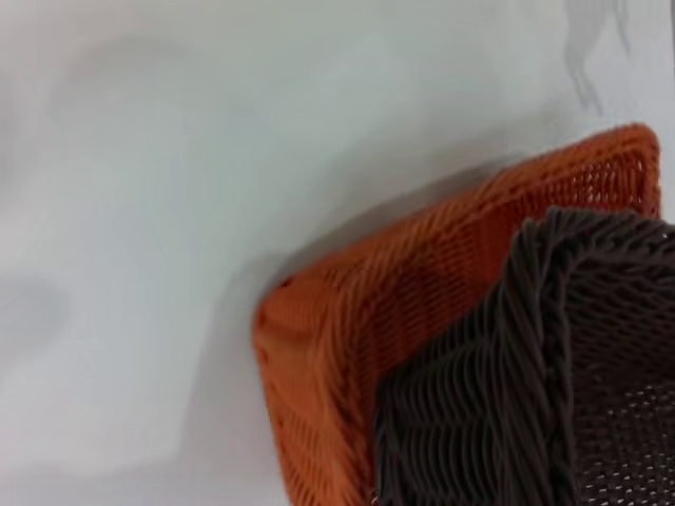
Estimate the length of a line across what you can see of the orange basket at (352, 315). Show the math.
Actual span ≈ 22.4 cm
Edge pixels: (276, 441), (575, 144)
Span in pixels = sqrt((575 - 276)^2 + (441 - 144)^2) = 421 px
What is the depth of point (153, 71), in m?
0.26
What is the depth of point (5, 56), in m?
0.22
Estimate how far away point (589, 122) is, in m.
0.51
